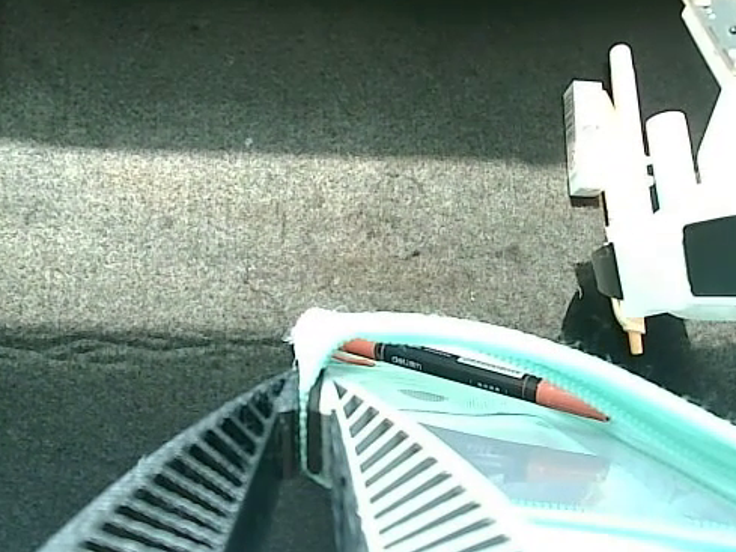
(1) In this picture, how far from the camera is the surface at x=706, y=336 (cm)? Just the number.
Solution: 34.5
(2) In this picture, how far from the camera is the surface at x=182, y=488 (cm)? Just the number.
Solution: 10.0
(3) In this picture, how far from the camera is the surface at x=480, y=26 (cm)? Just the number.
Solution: 39.0
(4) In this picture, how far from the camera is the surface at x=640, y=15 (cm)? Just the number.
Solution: 39.7
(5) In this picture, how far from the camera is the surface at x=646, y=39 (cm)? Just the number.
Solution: 39.2
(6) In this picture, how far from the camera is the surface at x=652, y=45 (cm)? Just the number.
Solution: 39.1
